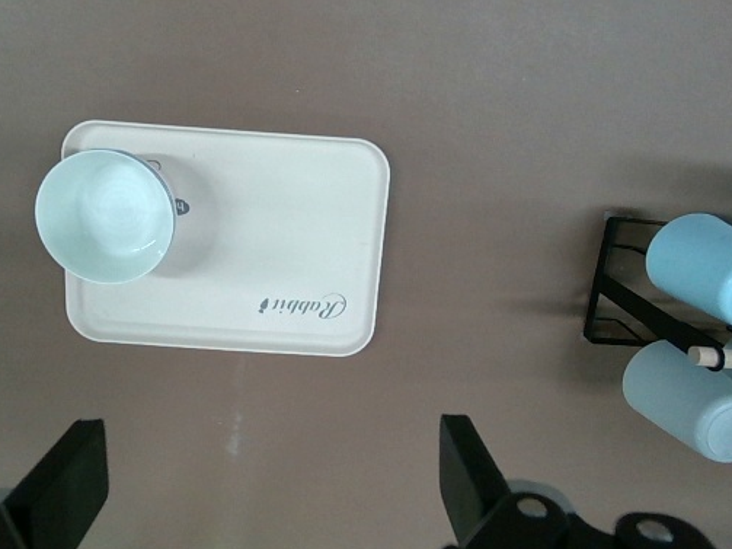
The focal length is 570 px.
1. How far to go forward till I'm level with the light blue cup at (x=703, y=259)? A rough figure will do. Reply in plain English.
27 centimeters ahead.
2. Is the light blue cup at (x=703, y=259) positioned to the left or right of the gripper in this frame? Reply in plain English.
My answer: right.
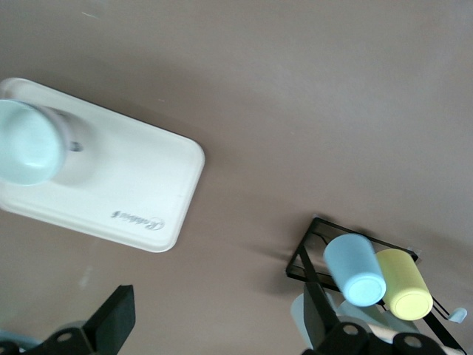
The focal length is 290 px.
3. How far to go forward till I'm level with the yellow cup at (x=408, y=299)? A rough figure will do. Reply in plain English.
22 centimeters ahead.
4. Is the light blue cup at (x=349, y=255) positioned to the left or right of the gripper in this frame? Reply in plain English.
My answer: right.
